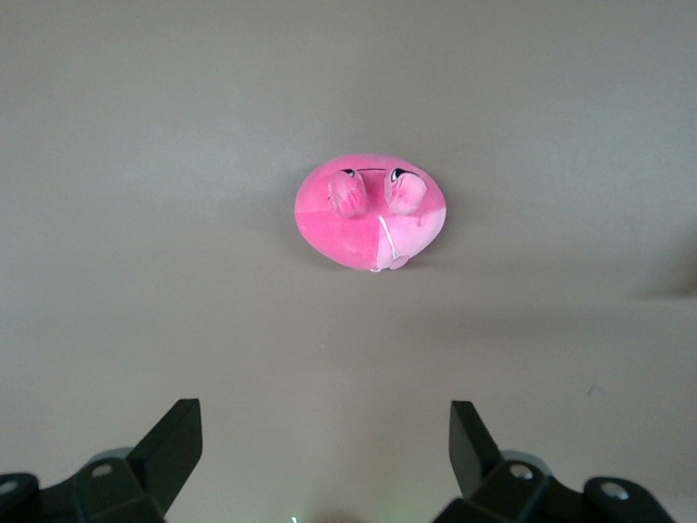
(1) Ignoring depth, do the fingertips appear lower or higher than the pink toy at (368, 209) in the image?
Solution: lower
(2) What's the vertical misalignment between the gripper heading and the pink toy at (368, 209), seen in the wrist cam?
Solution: up 3.9 inches
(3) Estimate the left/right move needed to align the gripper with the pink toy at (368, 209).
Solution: right 1.1 inches
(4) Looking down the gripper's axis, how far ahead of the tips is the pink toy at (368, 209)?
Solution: ~12.7 inches
